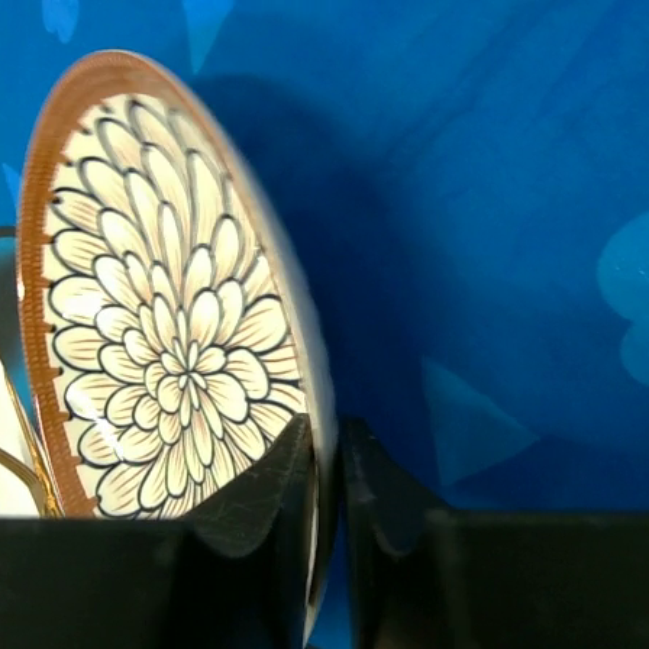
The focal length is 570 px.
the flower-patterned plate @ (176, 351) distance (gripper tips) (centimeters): 8.9
